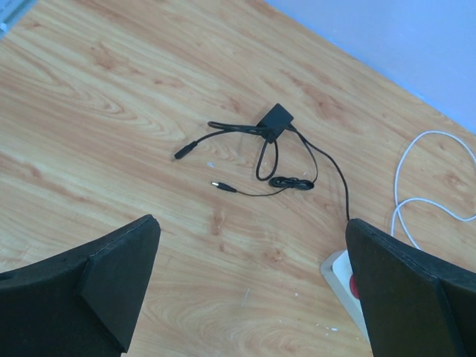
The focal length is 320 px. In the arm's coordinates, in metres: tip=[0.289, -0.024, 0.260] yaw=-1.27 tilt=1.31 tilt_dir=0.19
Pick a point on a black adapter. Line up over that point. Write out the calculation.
Black adapter: at (276, 120)
Going straight down, the gripper lands at: (168, 280)
Offset right in the image ~ 0.121 m
Offset up in the image ~ 0.226 m
Image right, in the arm's axes = (cos(yaw), sin(yaw)) = (cos(-1.27), sin(-1.27)) = (0.296, -0.955)
Image up, in the arm's axes = (-sin(yaw), cos(yaw)) = (0.955, 0.296)
Move = offset right * image right + offset up * image up = 0.121 * (0.296, -0.955) + 0.226 * (0.955, 0.296) = (0.252, -0.049) m
Goal = tip + move = (0.289, -0.024) + (0.252, -0.049) = (0.541, -0.073) m
Distance to move = sqrt(0.252**2 + (-0.049)**2) = 0.257 m
Lined up to begin with (within 0.02 m)? 0.257 >= 0.02, so no
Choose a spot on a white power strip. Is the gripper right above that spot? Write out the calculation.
White power strip: at (335, 268)
Going straight down, the gripper lands at: (168, 280)
Offset right in the image ~ 0.209 m
Offset up in the image ~ 0.024 m
Image right, in the arm's axes = (cos(yaw), sin(yaw)) = (cos(-1.27), sin(-1.27)) = (0.296, -0.955)
Image up, in the arm's axes = (-sin(yaw), cos(yaw)) = (0.955, 0.296)
Move = offset right * image right + offset up * image up = 0.209 * (0.296, -0.955) + 0.024 * (0.955, 0.296) = (0.085, -0.192) m
Goal = tip + move = (0.289, -0.024) + (0.085, -0.192) = (0.374, -0.216) m
Distance to move = sqrt(0.085**2 + (-0.192)**2) = 0.210 m
Lined up (within 0.02 m)? 0.210 >= 0.02, so no
